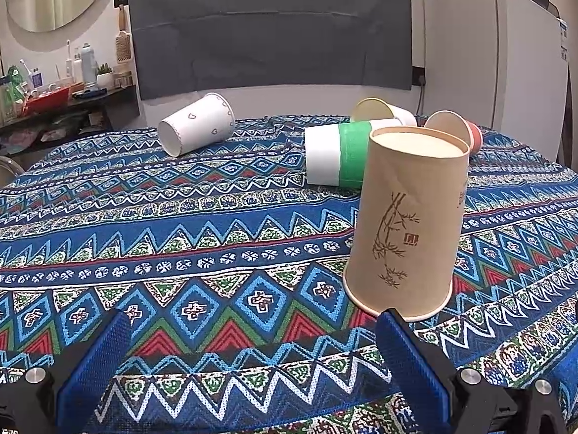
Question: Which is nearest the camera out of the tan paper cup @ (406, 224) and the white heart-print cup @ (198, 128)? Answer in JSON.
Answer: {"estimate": "tan paper cup"}

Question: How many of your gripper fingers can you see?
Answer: I can see two gripper fingers.

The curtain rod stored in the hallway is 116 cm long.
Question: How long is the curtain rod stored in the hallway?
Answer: 116 cm

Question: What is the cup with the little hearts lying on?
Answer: It is lying on the patterned tablecloth.

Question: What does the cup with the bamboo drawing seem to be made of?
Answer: It seems to be made of paper.

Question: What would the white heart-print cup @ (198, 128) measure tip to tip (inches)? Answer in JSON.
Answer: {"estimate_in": 4.3}

